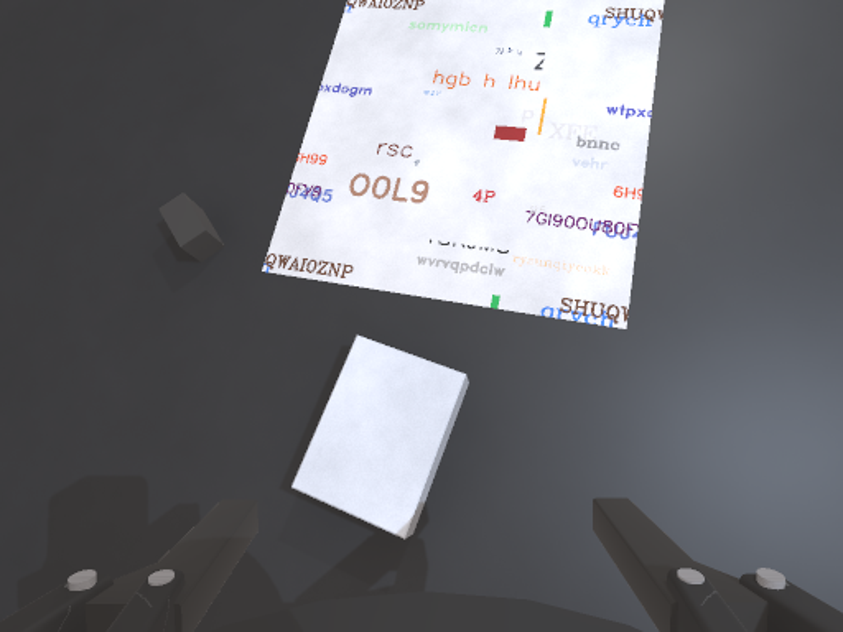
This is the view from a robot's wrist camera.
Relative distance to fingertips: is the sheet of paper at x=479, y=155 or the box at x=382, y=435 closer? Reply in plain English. Pretty sure it's the box.
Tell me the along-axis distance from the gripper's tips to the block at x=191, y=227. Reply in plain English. 173 mm along the approach axis.
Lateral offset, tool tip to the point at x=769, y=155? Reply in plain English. It's 191 mm to the right.
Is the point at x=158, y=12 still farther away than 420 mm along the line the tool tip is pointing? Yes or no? No.
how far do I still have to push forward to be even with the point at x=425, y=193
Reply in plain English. It's 184 mm.
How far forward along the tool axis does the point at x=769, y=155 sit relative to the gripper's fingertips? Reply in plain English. 161 mm from the fingertips.
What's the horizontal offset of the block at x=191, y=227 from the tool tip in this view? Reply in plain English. Estimate: 136 mm to the left.
